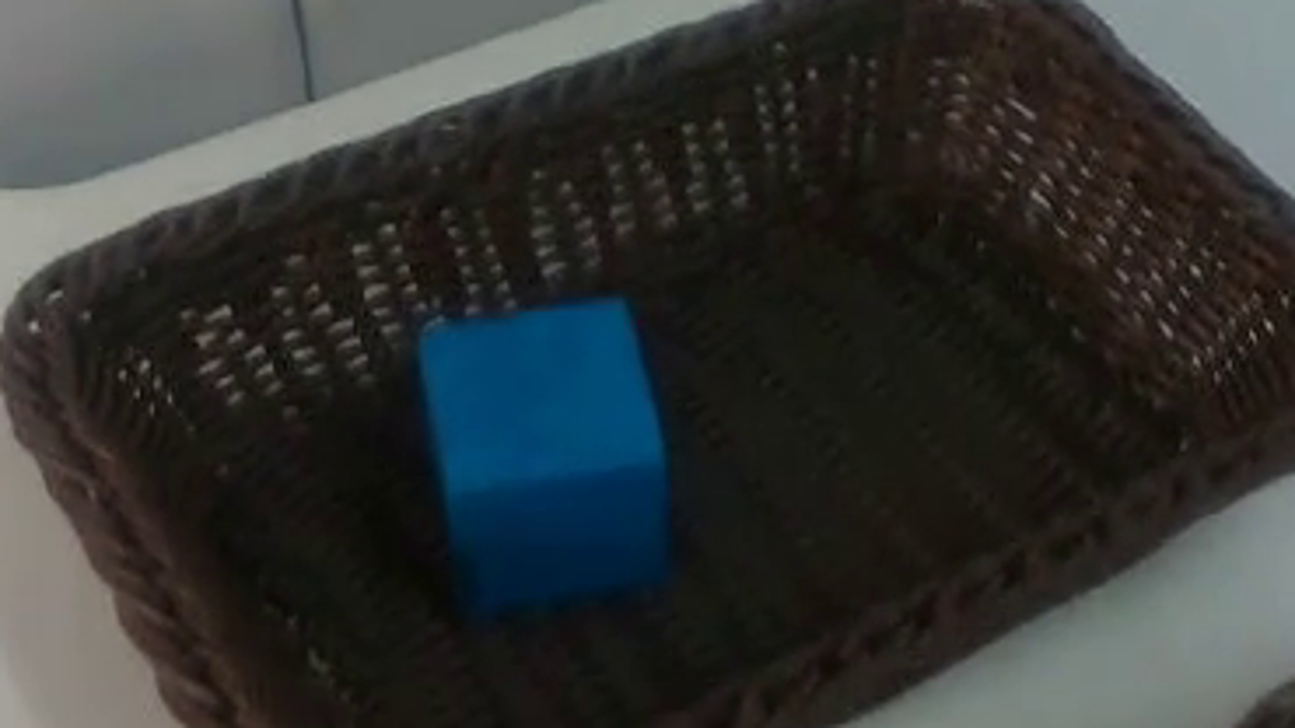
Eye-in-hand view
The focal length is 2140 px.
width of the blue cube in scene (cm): 5.0
